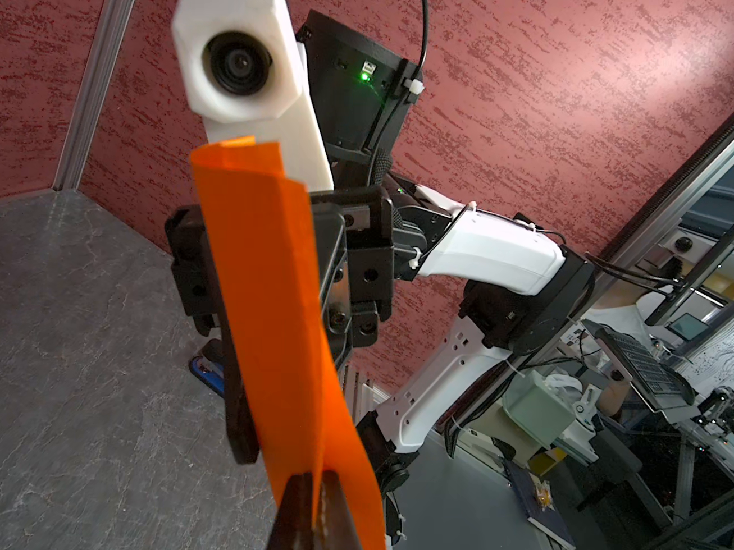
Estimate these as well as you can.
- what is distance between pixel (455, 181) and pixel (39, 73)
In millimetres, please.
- 767 millimetres.
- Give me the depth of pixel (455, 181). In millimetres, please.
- 760 millimetres.
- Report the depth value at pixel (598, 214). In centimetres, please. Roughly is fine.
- 78 centimetres.
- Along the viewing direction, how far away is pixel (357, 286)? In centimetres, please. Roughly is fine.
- 18 centimetres.
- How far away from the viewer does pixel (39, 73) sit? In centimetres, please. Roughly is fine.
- 58 centimetres.
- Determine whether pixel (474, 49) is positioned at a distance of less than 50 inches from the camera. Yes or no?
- Yes.
